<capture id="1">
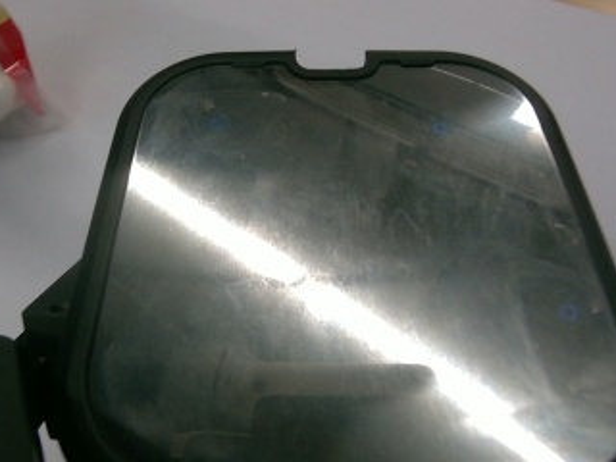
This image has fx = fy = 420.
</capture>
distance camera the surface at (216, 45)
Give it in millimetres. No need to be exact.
273mm
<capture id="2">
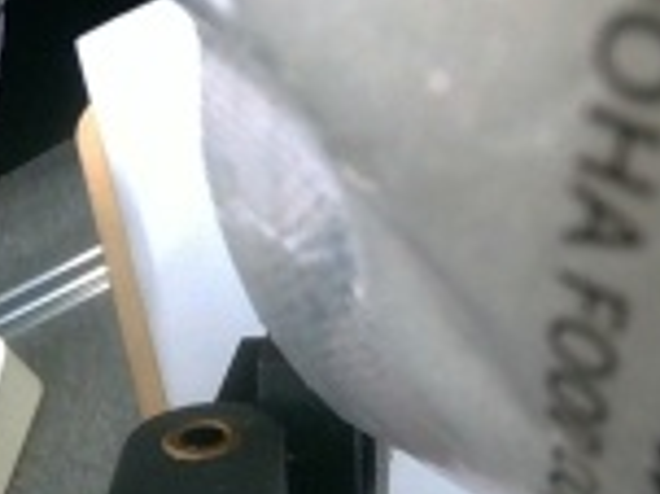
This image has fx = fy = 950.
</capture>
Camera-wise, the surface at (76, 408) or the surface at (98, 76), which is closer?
The surface at (98, 76)
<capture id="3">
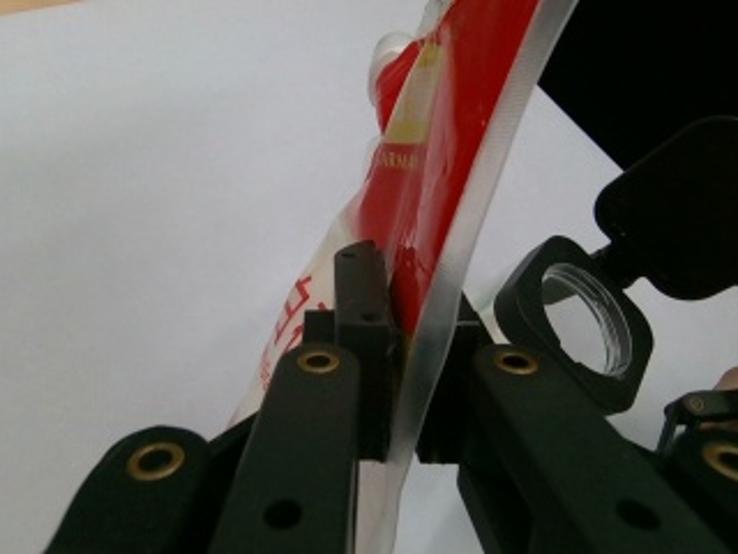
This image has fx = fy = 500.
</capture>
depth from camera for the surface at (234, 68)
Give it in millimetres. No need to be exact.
318mm
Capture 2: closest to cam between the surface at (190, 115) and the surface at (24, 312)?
The surface at (190, 115)
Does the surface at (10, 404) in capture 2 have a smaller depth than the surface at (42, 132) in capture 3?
Nope
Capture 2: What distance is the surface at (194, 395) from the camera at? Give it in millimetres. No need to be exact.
258mm
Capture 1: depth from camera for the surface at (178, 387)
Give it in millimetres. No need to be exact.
71mm
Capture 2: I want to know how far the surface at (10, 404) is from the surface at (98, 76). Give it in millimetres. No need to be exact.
874mm
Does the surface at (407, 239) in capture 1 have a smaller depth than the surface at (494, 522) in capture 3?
Nope
